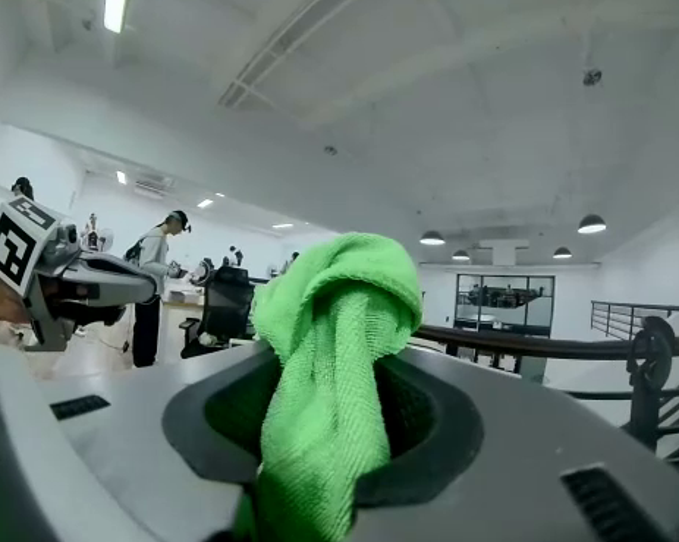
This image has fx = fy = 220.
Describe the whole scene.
A gripper's jaws hold a bunched green cloth in the foreground of a bright, white-walled room. On the left, a person wearing a cap stands near a black office chair, and another device with a black-and-white marker is close to the camera. Dome-shaped lamps hang from the ceiling on the right, above dark railings and a glass-paned area.
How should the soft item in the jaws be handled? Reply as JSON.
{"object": "green cloth", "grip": "pinch firmly, as it is soft and will not be crushed", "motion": "move smoothly and keep loose folds from snagging"}
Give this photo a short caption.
Gripper holding a green cloth
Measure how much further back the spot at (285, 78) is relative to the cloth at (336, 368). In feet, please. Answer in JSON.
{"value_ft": 6.6}
